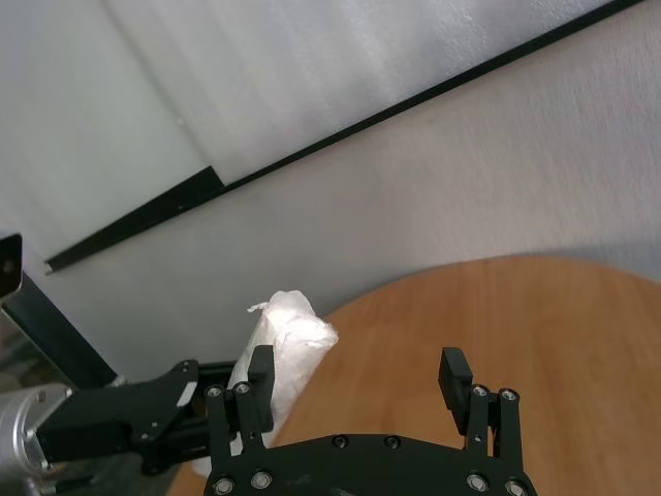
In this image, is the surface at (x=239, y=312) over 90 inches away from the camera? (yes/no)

No

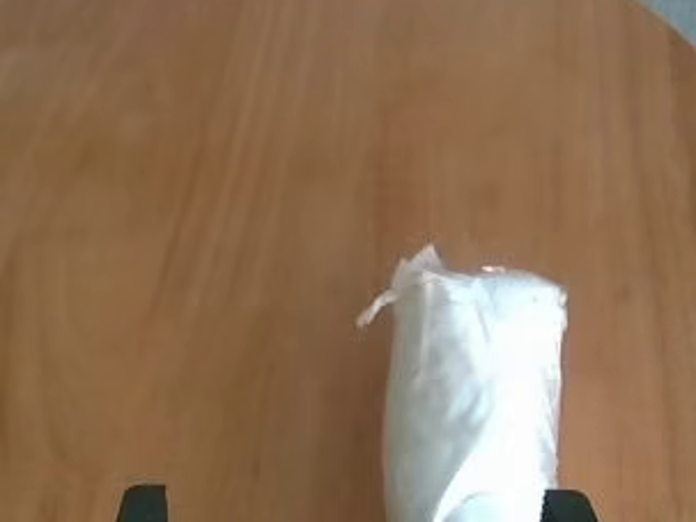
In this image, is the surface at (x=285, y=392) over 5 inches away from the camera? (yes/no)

Yes

